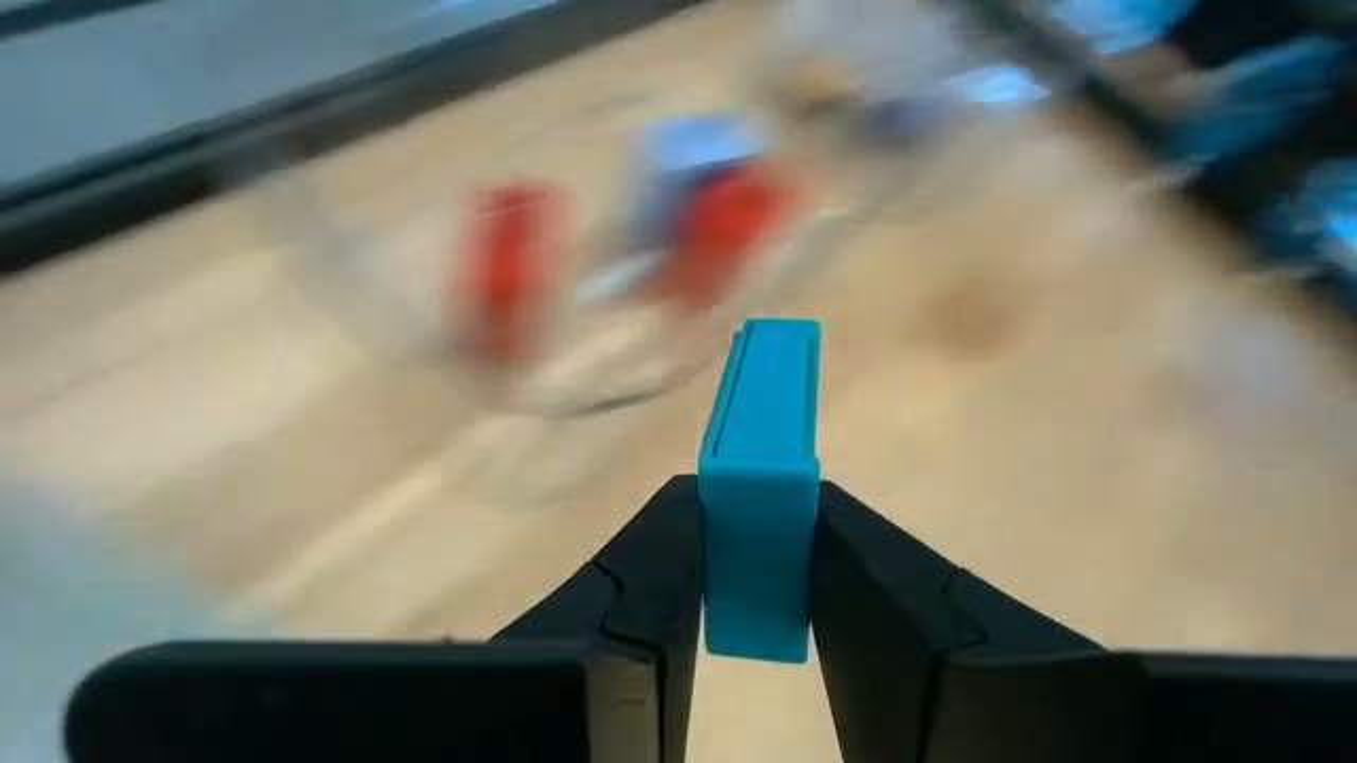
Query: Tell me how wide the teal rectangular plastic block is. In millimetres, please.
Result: 16 mm
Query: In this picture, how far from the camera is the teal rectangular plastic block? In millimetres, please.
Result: 88 mm
